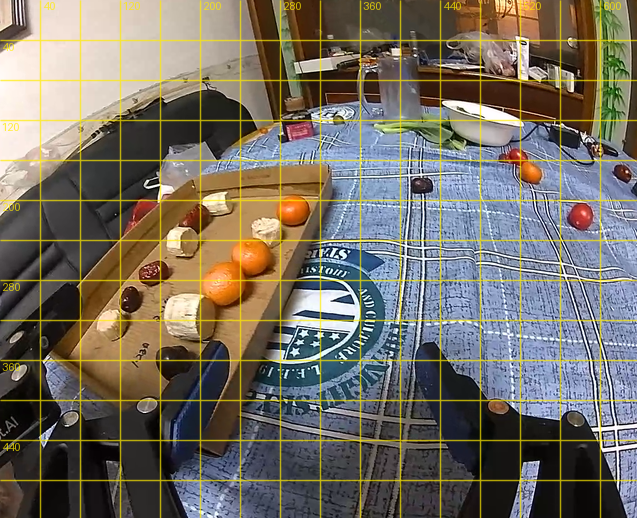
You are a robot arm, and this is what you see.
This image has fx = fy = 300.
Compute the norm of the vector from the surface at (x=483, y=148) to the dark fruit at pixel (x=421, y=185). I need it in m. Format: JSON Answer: {"estimate_m": 0.200}
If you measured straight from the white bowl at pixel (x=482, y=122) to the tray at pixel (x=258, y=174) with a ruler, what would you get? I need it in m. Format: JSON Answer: {"estimate_m": 0.350}
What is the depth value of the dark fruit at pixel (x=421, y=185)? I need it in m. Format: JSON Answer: {"estimate_m": 0.328}
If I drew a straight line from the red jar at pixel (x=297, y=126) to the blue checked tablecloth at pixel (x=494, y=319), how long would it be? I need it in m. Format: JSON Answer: {"estimate_m": 0.466}
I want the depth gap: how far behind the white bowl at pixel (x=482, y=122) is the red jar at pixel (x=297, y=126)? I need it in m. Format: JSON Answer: {"estimate_m": 0.131}
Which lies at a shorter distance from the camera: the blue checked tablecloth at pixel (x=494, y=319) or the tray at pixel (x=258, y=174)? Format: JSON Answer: {"estimate": "blue checked tablecloth"}
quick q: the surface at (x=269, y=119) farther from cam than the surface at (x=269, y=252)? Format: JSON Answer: {"estimate": true}
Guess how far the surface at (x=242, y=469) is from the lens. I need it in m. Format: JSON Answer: {"estimate_m": 0.130}
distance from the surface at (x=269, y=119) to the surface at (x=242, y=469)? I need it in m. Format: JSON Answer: {"estimate_m": 1.875}
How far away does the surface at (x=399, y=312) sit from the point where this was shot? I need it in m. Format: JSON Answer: {"estimate_m": 0.204}
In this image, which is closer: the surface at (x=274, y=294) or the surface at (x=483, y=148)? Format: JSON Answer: {"estimate": "surface at (x=274, y=294)"}
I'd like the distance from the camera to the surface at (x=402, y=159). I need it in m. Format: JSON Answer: {"estimate_m": 0.389}
